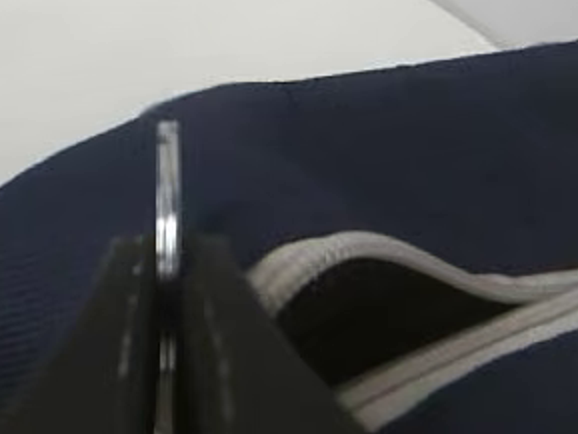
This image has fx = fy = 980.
From the camera, how far is pixel column 209, row 413?
[A] 8 cm [B] 15 cm

[A]

What's the distance to pixel column 199, row 399 from the camera position?
[A] 4 cm [B] 9 cm [C] 2 cm [D] 19 cm

[B]

Kindly provide the distance between pixel column 295, row 73 and pixel column 217, row 287.
[A] 21 cm [B] 43 cm

[B]

Estimate depth: pixel column 369, row 49.
[A] 34 cm [B] 14 cm [C] 54 cm [D] 22 cm

[C]

Nearer to camera: pixel column 295, row 73, or pixel column 221, row 249?
[A] pixel column 295, row 73 [B] pixel column 221, row 249

[B]

Which sits in front relative to the camera, pixel column 217, row 287 or pixel column 69, row 71?
[A] pixel column 217, row 287 [B] pixel column 69, row 71

[A]

Give the 3D distance separating pixel column 69, row 71 and pixel column 199, row 399.
[A] 66 cm [B] 31 cm [C] 46 cm

[C]

